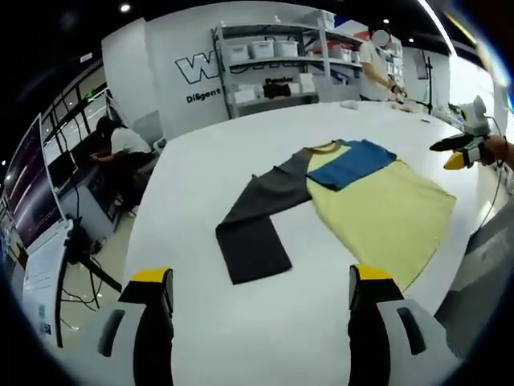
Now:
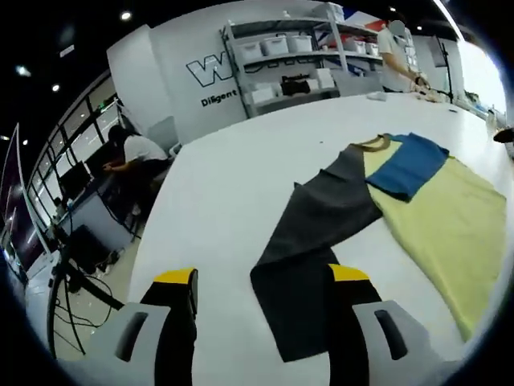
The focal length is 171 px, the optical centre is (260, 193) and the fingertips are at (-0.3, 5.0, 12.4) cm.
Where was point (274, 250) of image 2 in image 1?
[233, 216]
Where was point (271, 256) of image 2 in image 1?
[230, 219]
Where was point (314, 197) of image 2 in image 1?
[263, 185]
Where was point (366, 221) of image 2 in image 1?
[297, 202]
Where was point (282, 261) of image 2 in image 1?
[237, 222]
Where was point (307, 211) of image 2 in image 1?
[257, 193]
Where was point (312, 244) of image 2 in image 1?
[257, 213]
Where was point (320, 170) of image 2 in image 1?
[274, 167]
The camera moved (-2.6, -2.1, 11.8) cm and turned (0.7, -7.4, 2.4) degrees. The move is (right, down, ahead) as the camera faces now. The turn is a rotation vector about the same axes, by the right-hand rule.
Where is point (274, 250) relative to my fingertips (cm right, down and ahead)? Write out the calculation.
In image 1: (233, 216)
Lens distortion: too large to triangulate
Estimated depth ≈ 19.5 cm
Right of the camera ≈ 1.7 cm
Down from the camera ≈ 6.8 cm
From the fingertips = (right, down, depth) − fingertips = (1.7, 6.8, 19.5) − (-0.3, 5.0, 12.4) = (2.0, 1.8, 7.1) cm
Is that point where the fingertips would close? no
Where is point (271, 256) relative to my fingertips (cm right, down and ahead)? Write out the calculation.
In image 1: (230, 219)
Lens distortion: too large to triangulate
Estimated depth ≈ 18.8 cm
Right of the camera ≈ 1.3 cm
Down from the camera ≈ 7.4 cm
From the fingertips = (right, down, depth) − fingertips = (1.3, 7.4, 18.8) − (-0.3, 5.0, 12.4) = (1.6, 2.4, 6.4) cm
Is that point where the fingertips would close? no
